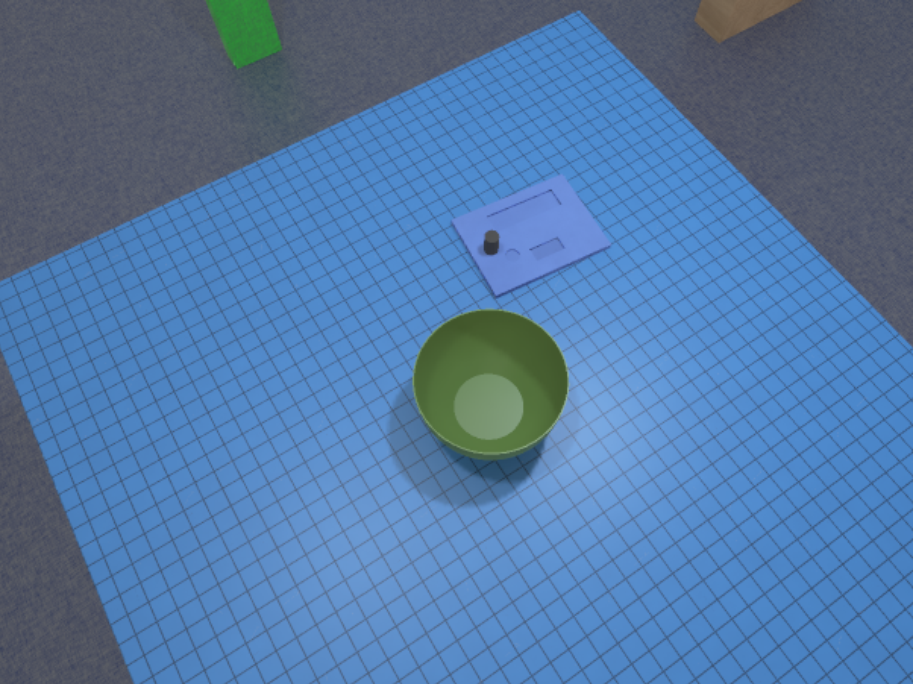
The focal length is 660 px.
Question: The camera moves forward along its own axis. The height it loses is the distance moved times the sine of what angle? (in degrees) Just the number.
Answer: 65

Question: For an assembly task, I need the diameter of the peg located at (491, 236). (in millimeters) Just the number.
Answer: 21

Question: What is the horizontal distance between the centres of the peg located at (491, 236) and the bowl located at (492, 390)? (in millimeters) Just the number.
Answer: 231

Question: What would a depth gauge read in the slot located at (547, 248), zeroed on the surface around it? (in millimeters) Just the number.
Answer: 4

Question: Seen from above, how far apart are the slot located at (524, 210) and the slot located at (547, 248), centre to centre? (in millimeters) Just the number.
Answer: 72

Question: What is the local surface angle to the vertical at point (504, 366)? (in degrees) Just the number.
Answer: 46

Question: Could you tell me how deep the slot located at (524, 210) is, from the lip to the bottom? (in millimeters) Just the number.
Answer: 4

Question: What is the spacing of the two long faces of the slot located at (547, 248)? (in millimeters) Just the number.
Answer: 22

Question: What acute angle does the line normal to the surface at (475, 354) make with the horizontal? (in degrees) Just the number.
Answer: 39

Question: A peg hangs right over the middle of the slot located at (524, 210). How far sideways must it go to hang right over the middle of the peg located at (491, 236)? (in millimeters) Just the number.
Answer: 83

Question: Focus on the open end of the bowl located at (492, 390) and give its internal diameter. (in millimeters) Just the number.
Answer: 176

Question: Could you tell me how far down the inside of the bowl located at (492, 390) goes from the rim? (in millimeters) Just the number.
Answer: 96

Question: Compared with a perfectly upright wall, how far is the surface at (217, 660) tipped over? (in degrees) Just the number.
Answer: 90

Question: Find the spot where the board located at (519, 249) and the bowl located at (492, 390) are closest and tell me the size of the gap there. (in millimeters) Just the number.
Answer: 84

